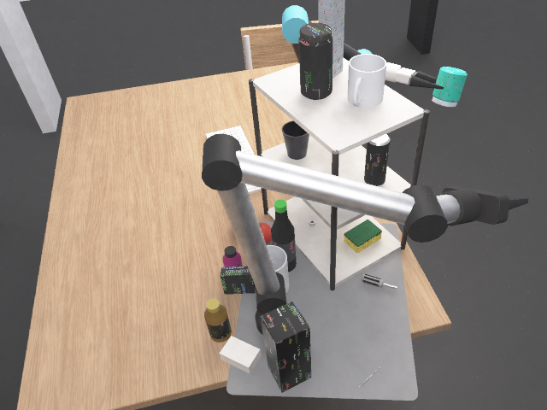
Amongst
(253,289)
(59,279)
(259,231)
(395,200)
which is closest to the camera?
(395,200)

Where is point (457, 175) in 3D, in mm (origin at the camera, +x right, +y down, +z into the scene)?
(1020, -163, 2667)

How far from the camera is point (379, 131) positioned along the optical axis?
1.004m

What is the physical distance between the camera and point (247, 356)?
3.704ft

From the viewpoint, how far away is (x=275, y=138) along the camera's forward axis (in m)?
1.768

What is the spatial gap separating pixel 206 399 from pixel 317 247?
0.878 m

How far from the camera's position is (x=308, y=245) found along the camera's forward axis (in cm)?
137.7

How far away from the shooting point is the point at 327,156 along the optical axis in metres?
1.306

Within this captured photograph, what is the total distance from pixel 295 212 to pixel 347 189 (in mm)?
658

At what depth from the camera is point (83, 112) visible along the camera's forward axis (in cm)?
197.3

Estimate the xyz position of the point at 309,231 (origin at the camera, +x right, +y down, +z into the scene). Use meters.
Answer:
(0.105, 0.078, 1.414)

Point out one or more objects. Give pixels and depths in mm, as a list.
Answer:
- can (377, 161): 1147 mm
- jar (315, 61): 1032 mm
- screwdriver (375, 281): 1263 mm

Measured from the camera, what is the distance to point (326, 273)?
1.302 m

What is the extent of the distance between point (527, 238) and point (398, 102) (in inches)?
63.24

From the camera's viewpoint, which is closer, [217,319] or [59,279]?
[217,319]

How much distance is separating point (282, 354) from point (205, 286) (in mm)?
400

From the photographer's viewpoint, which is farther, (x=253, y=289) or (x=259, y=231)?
(x=253, y=289)

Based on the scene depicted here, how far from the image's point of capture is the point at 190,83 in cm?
208.5
